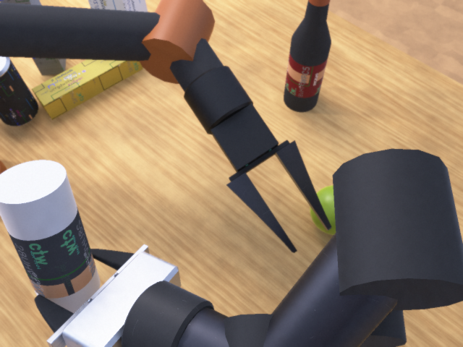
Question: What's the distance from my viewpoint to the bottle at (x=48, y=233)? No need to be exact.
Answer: 38 cm

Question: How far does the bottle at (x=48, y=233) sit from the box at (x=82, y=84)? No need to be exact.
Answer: 45 cm

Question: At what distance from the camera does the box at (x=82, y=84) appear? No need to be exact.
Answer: 77 cm

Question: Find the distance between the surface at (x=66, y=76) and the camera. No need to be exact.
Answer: 78 cm

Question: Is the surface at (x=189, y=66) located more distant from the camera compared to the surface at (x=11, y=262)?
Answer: no

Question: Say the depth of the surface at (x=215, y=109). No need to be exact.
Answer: 54 cm

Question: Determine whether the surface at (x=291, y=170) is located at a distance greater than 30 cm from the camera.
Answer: yes

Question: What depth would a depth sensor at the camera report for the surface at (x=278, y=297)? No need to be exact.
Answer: 63 cm

